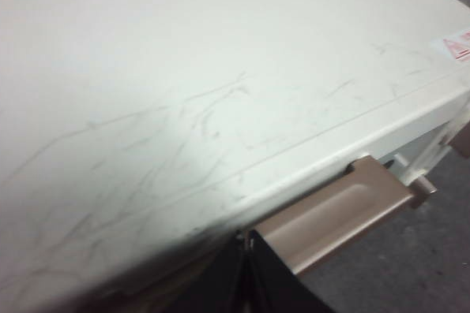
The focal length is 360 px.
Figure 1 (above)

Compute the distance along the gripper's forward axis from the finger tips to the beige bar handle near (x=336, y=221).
~17 millimeters.
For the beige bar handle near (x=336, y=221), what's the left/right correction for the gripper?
Right: 34 millimeters.
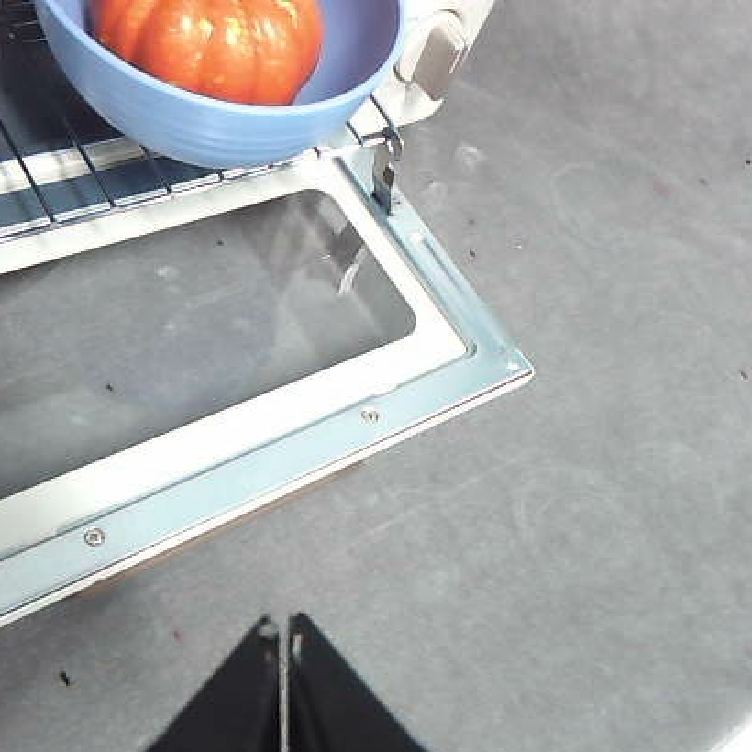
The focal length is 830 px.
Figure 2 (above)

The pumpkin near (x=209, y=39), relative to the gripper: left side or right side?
Left.
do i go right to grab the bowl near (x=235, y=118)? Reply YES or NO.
NO.
